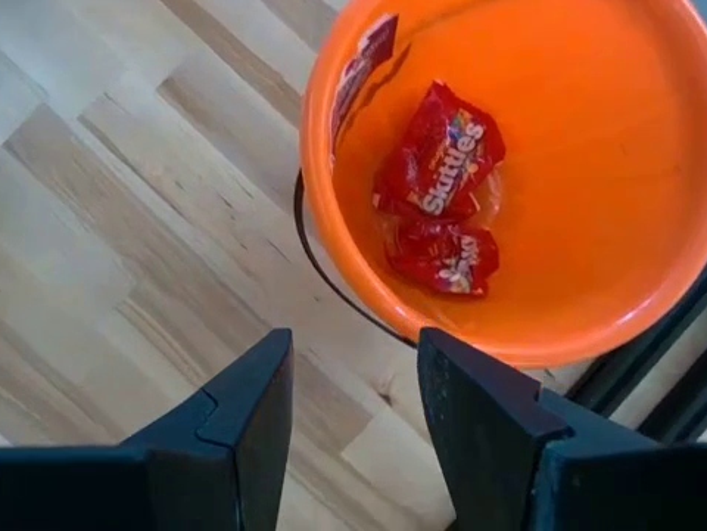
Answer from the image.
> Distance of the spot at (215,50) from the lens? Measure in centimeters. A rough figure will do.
Approx. 29 centimeters.
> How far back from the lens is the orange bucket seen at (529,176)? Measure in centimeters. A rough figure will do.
Approx. 29 centimeters.
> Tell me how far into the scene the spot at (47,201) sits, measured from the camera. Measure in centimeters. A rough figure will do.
Approx. 28 centimeters.
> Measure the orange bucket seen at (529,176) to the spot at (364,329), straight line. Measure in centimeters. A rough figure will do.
Approx. 14 centimeters.
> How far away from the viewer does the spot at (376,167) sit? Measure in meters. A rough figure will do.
Approx. 0.30 meters.
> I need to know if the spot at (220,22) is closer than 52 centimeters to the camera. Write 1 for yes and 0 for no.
1
